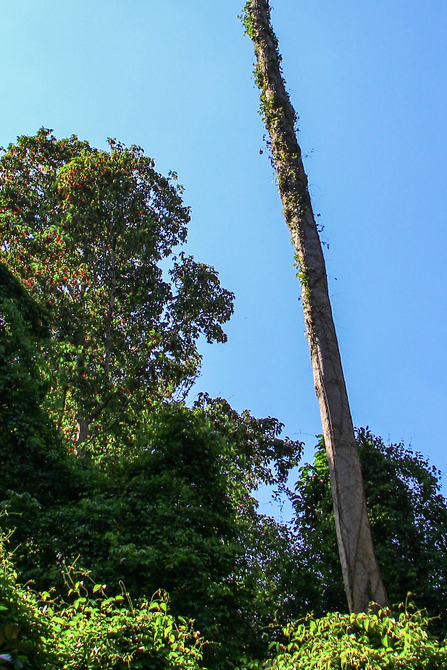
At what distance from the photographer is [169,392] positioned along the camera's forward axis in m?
18.3

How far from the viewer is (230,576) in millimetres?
11095

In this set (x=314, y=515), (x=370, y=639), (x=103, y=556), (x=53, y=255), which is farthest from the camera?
(x=53, y=255)

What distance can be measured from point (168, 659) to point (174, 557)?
13.4 feet

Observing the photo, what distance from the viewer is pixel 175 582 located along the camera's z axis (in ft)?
34.1

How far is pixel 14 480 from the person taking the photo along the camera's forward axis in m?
11.4

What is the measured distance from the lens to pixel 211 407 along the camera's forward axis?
19235 mm

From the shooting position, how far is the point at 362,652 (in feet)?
18.6

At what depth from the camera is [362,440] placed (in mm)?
14540

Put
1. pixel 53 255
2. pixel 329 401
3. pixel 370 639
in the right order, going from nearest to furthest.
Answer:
pixel 370 639 < pixel 329 401 < pixel 53 255

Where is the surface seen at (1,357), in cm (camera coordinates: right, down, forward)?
(-331, 28, 1218)

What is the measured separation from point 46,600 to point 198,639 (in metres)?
1.43

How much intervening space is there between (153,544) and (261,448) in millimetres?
8799

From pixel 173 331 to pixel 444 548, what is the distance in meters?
7.60

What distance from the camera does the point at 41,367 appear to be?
43.2ft

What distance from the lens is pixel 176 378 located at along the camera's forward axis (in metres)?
18.4

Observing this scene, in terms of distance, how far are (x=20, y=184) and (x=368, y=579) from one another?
43.7ft

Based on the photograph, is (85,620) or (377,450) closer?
(85,620)

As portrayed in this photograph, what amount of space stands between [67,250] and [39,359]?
5.29 m

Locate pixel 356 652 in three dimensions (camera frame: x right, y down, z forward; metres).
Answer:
(0.86, 2.01, 5.69)

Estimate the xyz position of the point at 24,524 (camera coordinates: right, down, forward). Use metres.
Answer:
(-2.56, 2.36, 10.89)

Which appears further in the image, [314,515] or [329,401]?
[314,515]

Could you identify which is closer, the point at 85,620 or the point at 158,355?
the point at 85,620
